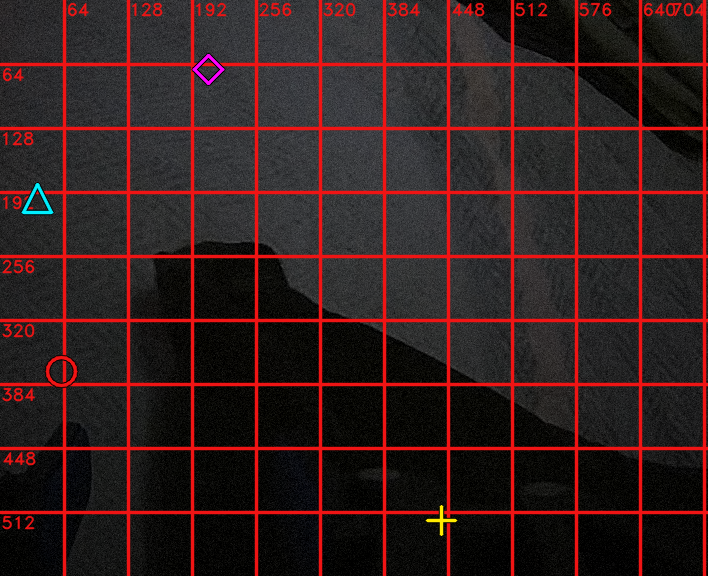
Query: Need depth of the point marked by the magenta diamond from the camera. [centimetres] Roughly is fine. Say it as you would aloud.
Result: Thirty centimetres.
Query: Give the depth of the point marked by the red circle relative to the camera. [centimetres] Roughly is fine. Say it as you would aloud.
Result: Twenty-one centimetres.
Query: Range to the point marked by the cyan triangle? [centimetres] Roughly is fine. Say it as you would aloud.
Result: Twenty-three centimetres.
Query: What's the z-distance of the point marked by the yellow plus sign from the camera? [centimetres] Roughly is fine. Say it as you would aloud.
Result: Ten centimetres.
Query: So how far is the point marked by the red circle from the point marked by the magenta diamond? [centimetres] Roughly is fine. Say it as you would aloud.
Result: Fifteen centimetres.
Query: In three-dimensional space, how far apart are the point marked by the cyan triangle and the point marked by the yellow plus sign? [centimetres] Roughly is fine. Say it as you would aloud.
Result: Eighteen centimetres.
